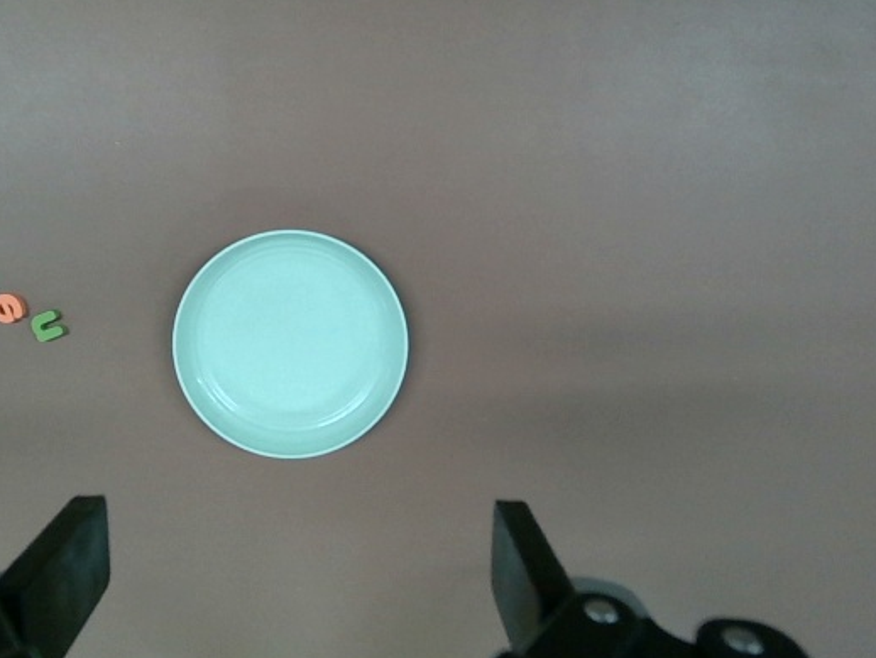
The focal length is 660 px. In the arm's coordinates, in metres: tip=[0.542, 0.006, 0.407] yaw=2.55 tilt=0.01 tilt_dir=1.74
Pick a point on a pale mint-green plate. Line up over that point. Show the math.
Pale mint-green plate: pixel (290, 334)
Where the gripper would land: (328, 288)
Gap right in the picture ≈ -0.034 m
Gap up in the picture ≈ -0.041 m
Picture right, in the arm's axes = (cos(yaw), sin(yaw)) = (cos(2.55), sin(2.55)) = (-0.830, 0.558)
Picture up, in the arm's axes = (-sin(yaw), cos(yaw)) = (-0.558, -0.830)
Move = gap right × picture right + gap up × picture up = -0.034 × (-0.830, 0.558) + (-0.041) × (-0.558, -0.830) = (0.051, 0.015) m
Target = tip + move = (0.542, 0.006) + (0.051, 0.015) = (0.593, 0.021) m
Distance to move = √(0.051² + 0.015²) = 0.053 m
Lined up before the move (within 0.02 m)? 0.053 ≥ 0.02, so no
